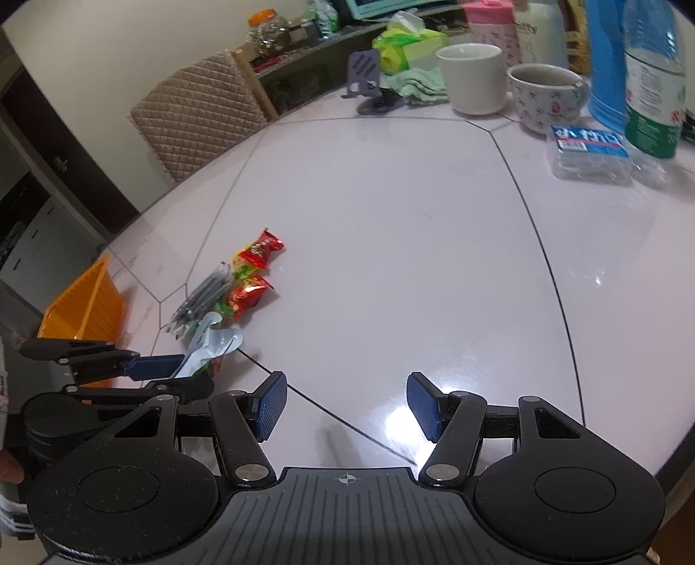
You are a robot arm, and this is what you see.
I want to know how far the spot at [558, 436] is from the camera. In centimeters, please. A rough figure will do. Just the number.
7
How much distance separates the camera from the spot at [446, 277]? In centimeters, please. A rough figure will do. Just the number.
23
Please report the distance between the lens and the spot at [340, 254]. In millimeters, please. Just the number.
286
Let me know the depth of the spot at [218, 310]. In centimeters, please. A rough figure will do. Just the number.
28
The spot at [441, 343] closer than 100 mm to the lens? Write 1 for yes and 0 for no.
0
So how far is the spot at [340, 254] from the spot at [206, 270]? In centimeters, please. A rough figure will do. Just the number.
17
